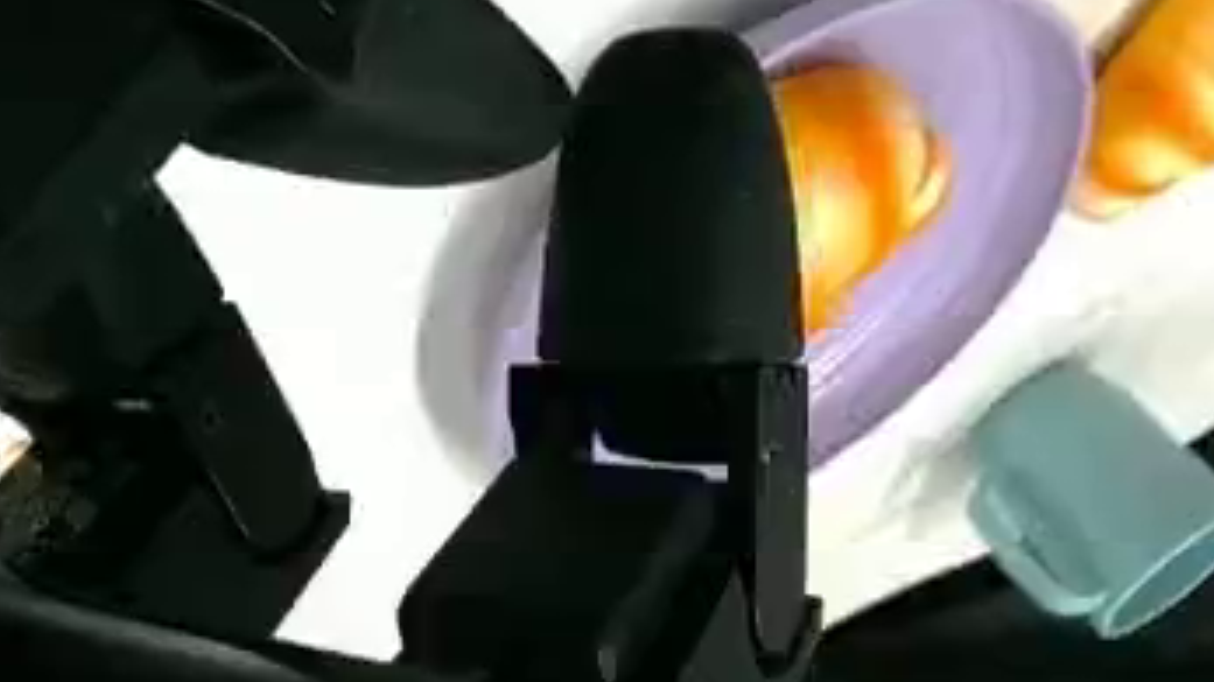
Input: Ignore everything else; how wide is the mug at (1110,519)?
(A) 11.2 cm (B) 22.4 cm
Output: A
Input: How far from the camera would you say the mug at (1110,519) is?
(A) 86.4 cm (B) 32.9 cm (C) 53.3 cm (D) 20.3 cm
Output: C
